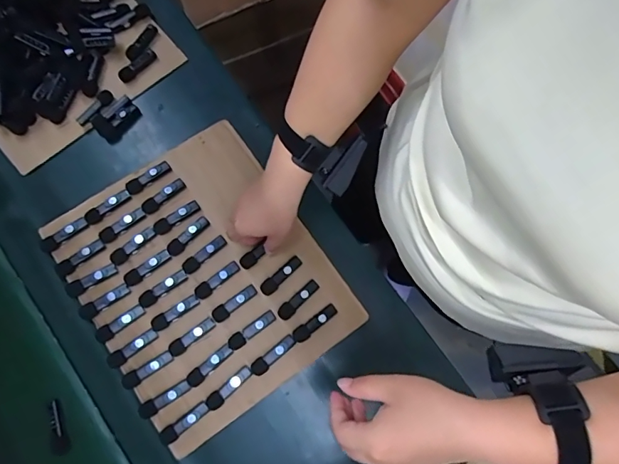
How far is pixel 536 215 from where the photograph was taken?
261mm

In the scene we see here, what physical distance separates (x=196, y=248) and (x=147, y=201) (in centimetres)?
9.3

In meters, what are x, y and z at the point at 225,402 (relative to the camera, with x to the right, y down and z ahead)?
(-0.103, 0.211, 0.559)

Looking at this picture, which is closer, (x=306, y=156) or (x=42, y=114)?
(x=306, y=156)

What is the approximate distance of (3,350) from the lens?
0.662 meters

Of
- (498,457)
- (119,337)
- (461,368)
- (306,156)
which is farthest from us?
(461,368)

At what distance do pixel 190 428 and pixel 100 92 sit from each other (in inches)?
19.05

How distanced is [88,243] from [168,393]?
22.6 cm

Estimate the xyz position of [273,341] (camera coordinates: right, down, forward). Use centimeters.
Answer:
(-4.6, 14.0, 57.7)

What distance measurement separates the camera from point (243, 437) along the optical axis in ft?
1.884

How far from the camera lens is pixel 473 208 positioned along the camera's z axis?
0.334 meters

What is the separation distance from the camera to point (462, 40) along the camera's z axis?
0.809 feet

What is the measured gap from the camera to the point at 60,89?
64.4 cm

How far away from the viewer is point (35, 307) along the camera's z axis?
617 mm

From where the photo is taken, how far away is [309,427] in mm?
587

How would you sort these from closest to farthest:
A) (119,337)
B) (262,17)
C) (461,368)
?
(119,337) → (262,17) → (461,368)

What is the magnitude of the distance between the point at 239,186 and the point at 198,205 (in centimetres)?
6.2

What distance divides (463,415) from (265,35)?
81.8 cm

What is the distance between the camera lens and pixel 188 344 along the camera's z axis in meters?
0.569

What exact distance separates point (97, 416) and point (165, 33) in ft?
1.828

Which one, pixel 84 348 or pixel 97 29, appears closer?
pixel 84 348

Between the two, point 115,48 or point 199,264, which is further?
point 115,48

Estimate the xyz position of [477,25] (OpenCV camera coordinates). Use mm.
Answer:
(86, -107, 233)
